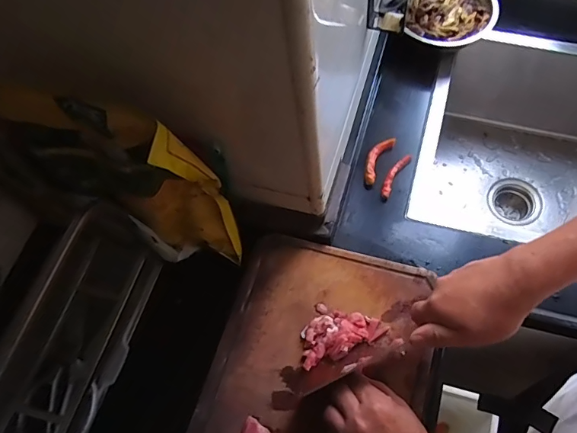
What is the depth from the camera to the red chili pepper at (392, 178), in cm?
67.0
